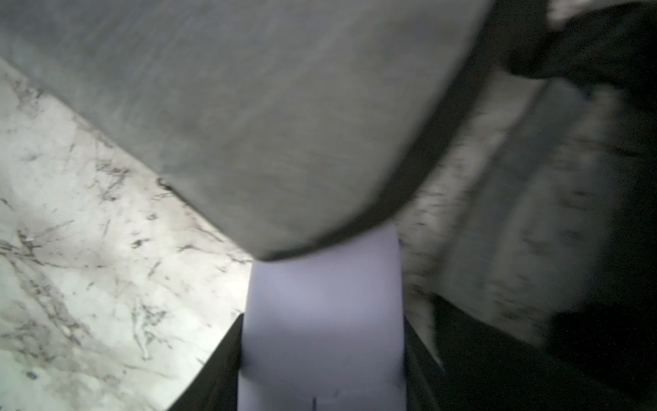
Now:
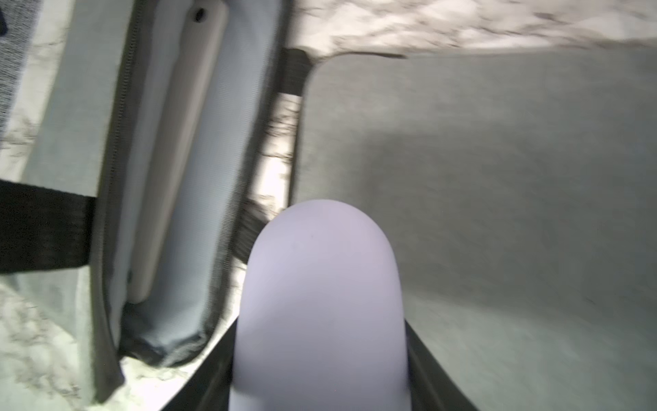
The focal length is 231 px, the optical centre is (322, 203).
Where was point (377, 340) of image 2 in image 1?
moved
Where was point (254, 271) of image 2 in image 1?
moved
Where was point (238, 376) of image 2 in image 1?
on the gripper
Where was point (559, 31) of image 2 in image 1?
out of view
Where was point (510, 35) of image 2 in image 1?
out of view
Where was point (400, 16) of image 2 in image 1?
out of view
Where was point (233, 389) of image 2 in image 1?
on the gripper
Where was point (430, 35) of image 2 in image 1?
out of view
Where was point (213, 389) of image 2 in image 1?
on the gripper
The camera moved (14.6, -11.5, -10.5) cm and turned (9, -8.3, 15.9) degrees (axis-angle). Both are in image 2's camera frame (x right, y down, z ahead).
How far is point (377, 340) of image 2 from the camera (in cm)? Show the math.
In image 1: it moved, so can't triangulate
Depth by eye ~ 6.4 cm
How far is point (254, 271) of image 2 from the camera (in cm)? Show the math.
In image 1: it moved, so can't triangulate
Depth by eye ~ 7.4 cm
